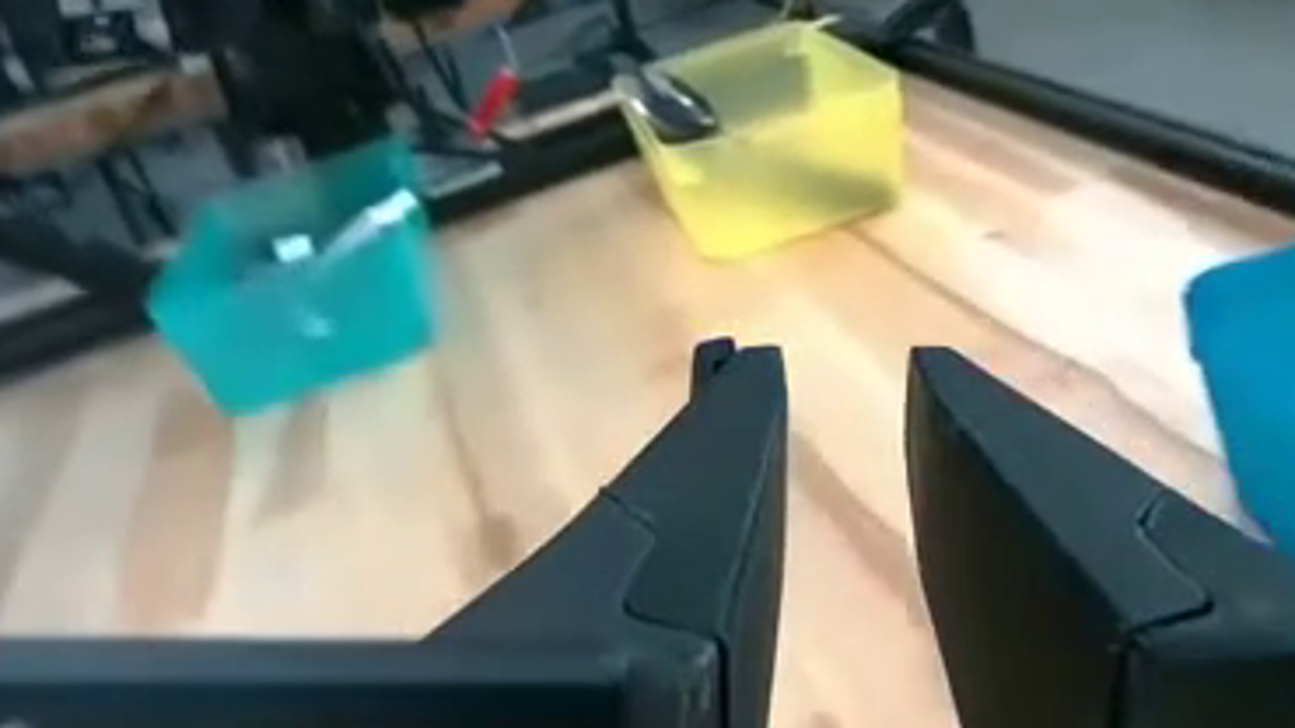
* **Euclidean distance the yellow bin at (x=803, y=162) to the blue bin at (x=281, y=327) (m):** 0.231
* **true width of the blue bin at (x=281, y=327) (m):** 0.113
